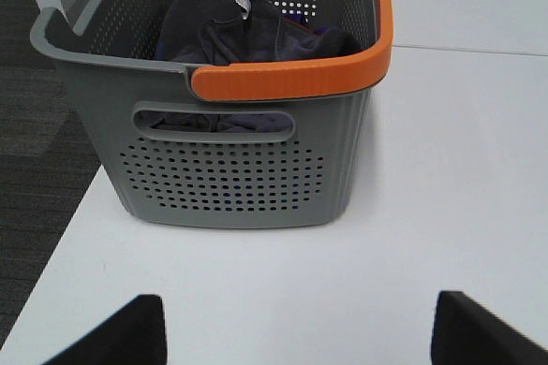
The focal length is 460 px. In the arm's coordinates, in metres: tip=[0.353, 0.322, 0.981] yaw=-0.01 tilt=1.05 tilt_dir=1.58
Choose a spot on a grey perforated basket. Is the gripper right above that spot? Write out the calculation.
Grey perforated basket: pixel (233, 178)
Going straight down, the gripper lands: below the picture
Gap right in the picture: about -0.055 m
Gap up in the picture: about 0.214 m
Picture right, in the arm's axes = (cos(yaw), sin(yaw)) = (cos(-0.01), sin(-0.01)) = (1.000, -0.010)
Picture up, in the arm's axes = (-sin(yaw), cos(yaw)) = (0.010, 1.000)
Move = gap right * picture right + gap up * picture up = -0.055 * (1.000, -0.010) + 0.214 * (0.010, 1.000) = (-0.053, 0.215) m
Target = tip + move = (0.353, 0.322) + (-0.053, 0.215) = (0.300, 0.537) m
Distance to move = sqrt((-0.053)^2 + 0.215^2) = 0.221 m
Lined up (within 0.02 m)? 0.221 >= 0.02, so no
